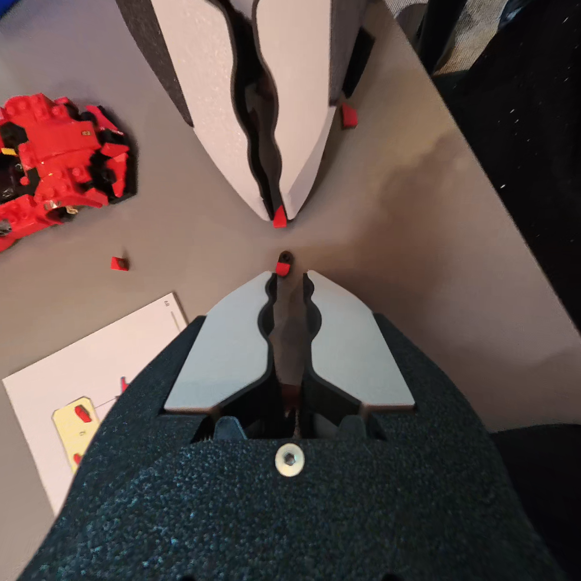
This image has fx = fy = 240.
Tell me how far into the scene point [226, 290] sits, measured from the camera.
About 0.153 meters
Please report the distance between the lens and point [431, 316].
About 0.141 meters
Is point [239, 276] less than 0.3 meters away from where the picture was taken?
Yes
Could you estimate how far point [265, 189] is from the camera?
About 0.127 meters
